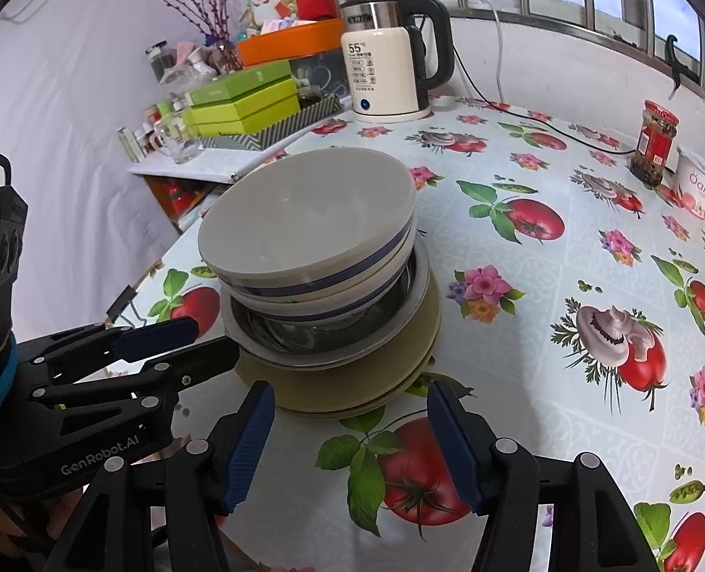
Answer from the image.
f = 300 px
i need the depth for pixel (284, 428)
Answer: approximately 18.0 centimetres
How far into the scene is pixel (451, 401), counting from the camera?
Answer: approximately 10.1 centimetres
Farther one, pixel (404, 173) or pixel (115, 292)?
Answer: pixel (115, 292)
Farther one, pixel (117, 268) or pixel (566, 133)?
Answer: pixel (117, 268)
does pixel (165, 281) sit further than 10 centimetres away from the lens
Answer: yes
